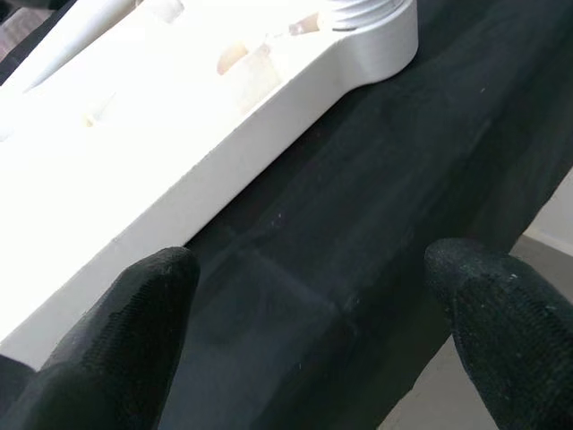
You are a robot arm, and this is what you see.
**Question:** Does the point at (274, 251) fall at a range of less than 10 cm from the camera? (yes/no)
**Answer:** no

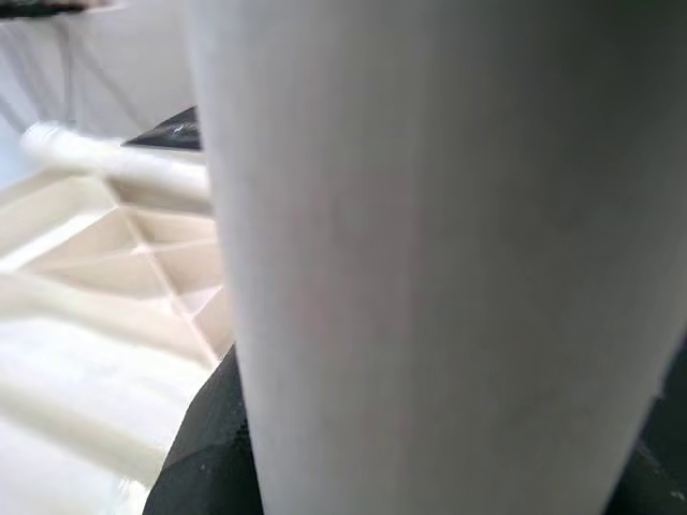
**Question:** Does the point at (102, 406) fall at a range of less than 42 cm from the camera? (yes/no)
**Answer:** yes

